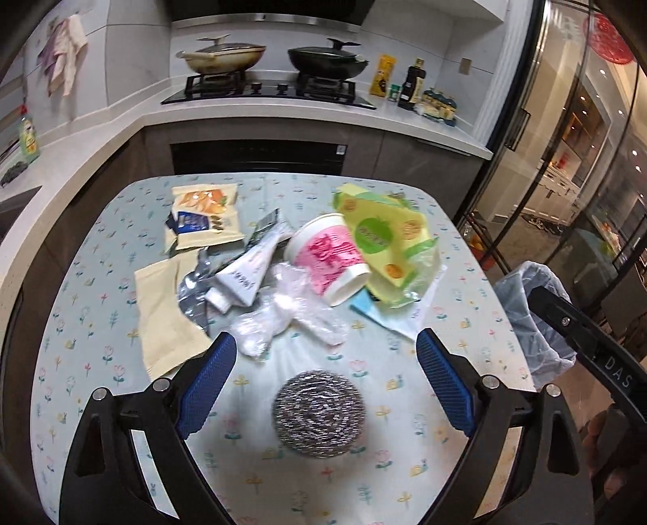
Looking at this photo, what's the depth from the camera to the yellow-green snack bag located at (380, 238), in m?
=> 0.277
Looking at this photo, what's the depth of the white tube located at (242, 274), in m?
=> 0.227
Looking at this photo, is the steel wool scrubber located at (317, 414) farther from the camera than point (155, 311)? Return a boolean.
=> false
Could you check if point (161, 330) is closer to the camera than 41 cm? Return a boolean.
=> true
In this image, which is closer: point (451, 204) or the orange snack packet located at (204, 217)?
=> orange snack packet located at (204, 217)
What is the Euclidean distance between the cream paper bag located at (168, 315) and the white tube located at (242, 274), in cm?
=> 8.5
